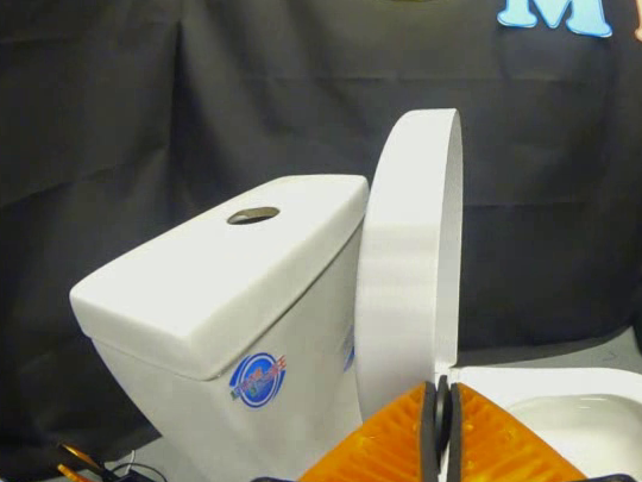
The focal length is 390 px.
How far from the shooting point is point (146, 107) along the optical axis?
90.5cm

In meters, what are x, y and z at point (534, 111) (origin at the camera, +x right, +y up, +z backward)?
(0.542, 0.402, -0.863)

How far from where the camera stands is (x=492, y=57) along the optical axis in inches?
33.35

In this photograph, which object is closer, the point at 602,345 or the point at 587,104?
the point at 587,104

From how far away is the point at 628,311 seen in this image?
3.269ft

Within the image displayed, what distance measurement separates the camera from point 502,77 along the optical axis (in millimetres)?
856

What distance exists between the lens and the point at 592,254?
0.947m

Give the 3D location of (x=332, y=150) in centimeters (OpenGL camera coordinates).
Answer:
(2.1, 26.7, -99.7)

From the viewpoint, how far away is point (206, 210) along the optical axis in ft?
3.517

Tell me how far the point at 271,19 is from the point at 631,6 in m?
1.103

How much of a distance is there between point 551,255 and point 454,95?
587 mm

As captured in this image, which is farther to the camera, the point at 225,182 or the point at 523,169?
the point at 225,182

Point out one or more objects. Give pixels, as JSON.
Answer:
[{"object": "flush button", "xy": [253, 214]}, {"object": "bowl", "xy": [599, 438]}, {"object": "round sticker", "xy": [257, 380]}, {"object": "cistern", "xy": [225, 285]}, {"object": "toilet lid", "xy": [409, 260]}, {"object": "seat ring", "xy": [630, 396]}]

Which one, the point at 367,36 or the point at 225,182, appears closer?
the point at 367,36

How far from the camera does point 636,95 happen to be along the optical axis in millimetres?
785

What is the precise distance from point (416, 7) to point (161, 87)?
2.389 ft

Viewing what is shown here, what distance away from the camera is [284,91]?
3.178 ft

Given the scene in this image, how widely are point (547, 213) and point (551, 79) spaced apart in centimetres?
43.9
